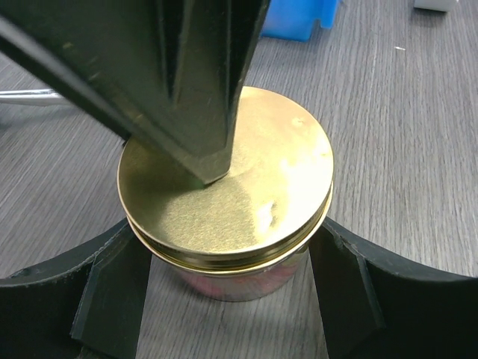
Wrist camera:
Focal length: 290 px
I want to know the distance between the gripper fingertips and the gold lid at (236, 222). (Unit: millimeters) 56
how much further forward from fingertips to the blue bin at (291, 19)
(Unit: millimeters) 171
Is the blue bin right of the gripper or left of it? right
